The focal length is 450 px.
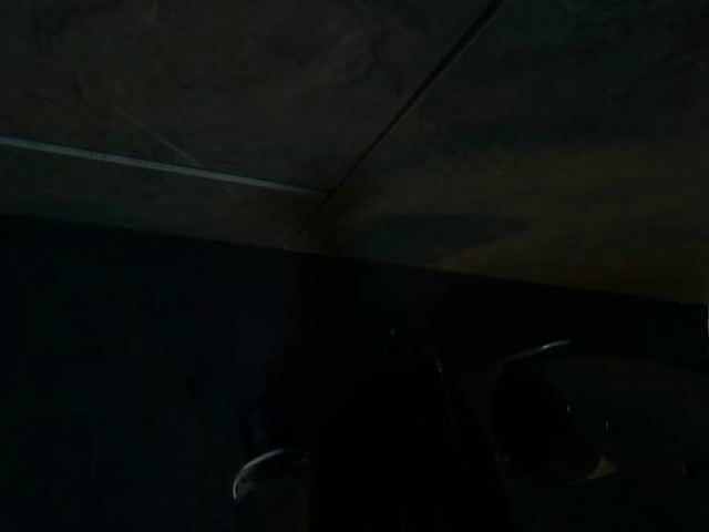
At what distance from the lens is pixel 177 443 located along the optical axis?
60.1cm

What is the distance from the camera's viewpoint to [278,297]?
668 mm

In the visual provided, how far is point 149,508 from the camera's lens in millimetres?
573

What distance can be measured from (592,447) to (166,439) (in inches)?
20.92

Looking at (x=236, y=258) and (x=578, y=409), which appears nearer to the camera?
(x=578, y=409)

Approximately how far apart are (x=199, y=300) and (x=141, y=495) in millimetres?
264

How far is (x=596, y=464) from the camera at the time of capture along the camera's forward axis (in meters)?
0.297

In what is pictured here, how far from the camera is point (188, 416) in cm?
61.1

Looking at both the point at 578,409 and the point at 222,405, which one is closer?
the point at 578,409

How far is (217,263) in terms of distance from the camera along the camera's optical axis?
0.639 meters

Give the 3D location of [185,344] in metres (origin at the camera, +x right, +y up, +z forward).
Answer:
(-0.249, -0.106, 0.620)

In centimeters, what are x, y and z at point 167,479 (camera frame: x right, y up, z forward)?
(-26.1, -28.2, 58.8)

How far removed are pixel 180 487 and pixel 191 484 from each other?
14 mm

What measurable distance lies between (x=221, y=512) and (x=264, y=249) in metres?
0.368

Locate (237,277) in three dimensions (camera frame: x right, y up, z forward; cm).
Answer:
(-18.3, -1.3, 64.9)

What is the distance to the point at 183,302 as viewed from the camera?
24.51 inches

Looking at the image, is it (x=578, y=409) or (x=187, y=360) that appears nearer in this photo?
(x=578, y=409)

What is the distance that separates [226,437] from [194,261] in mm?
254

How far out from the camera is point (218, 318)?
0.638m

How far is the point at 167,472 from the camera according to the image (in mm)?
590

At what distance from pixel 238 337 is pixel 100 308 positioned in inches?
7.33
